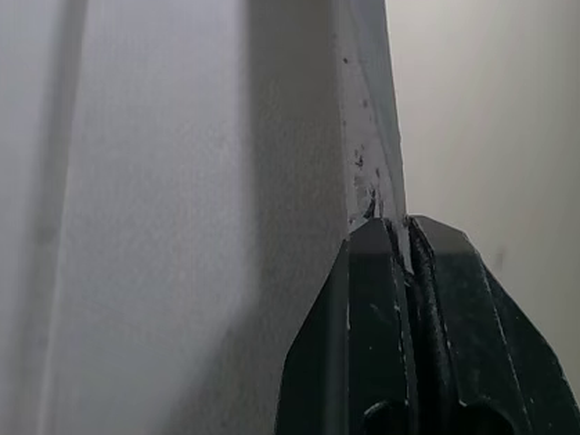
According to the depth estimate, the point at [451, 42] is 6 inches from the camera.
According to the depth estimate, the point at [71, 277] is 4 inches from the camera.
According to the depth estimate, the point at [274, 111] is 5 inches from the camera.
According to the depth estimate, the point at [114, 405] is 4 inches from the camera.
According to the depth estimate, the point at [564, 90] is 6 inches from the camera.
